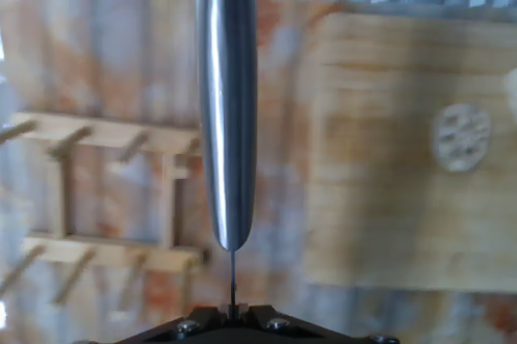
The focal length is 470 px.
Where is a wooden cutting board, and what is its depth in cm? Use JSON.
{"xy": [418, 227], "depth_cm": 41.5}
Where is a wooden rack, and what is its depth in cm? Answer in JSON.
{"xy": [57, 245], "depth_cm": 42.1}
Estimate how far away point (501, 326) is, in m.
0.47
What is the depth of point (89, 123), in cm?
38.7
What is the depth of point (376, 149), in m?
0.39
